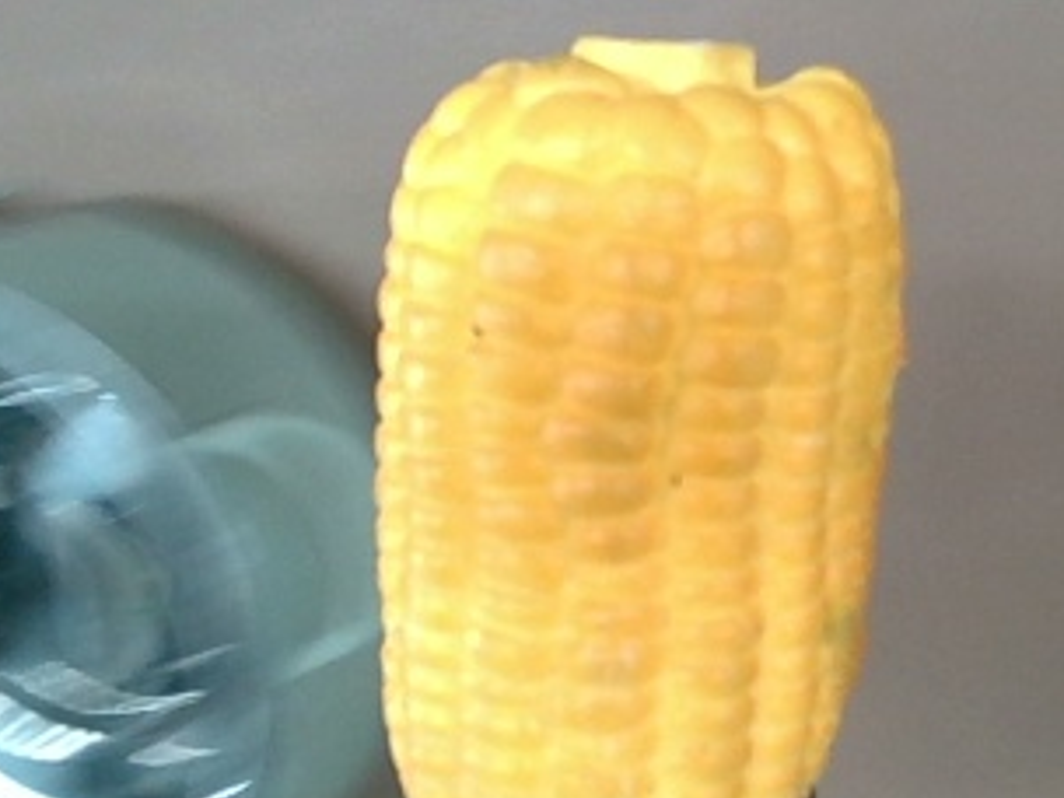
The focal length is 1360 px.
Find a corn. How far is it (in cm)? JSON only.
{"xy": [645, 260], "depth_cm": 10.5}
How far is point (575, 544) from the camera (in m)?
0.111
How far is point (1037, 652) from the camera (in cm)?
45.0
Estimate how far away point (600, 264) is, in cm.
10.5
